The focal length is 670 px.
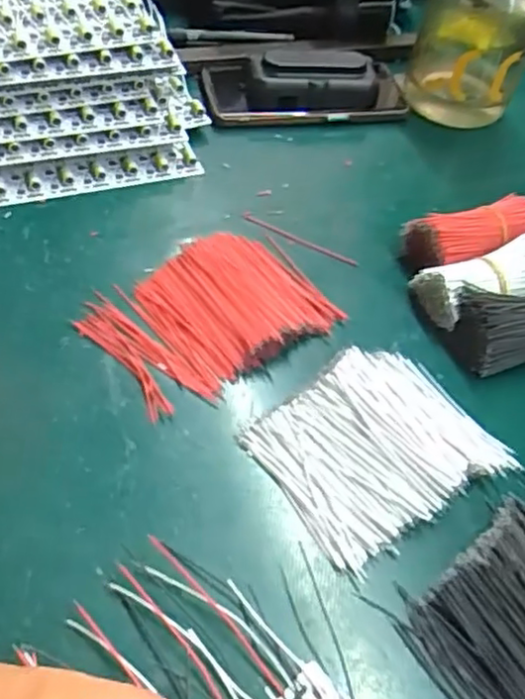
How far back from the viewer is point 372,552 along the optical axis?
1.044 feet

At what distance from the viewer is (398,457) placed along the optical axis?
1.097 ft

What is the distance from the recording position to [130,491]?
1.052 ft

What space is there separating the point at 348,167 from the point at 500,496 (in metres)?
0.263

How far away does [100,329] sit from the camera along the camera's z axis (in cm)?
37.7

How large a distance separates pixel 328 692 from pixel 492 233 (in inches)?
11.09

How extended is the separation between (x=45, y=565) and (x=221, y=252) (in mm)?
201

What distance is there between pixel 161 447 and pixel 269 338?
0.269ft

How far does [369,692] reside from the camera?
28.3 centimetres

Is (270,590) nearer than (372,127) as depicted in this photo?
Yes

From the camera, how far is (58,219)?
43.0cm

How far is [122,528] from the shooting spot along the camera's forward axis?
30.8 centimetres

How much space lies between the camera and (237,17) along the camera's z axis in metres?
0.574

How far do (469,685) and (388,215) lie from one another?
292mm

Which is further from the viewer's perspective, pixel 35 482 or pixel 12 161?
pixel 12 161

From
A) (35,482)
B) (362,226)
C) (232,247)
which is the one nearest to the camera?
(35,482)

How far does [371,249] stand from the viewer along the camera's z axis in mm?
448

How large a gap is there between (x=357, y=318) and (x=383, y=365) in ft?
0.145

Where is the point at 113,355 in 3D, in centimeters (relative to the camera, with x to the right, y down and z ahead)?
(-8.2, 0.4, 36.9)

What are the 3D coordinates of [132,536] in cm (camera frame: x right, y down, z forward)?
(-5.9, 8.4, 30.7)

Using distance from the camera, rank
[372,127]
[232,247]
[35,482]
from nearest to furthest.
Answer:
1. [35,482]
2. [232,247]
3. [372,127]

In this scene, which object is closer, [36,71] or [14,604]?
[14,604]

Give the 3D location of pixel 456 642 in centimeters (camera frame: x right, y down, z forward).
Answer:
(8.2, 12.4, 29.9)
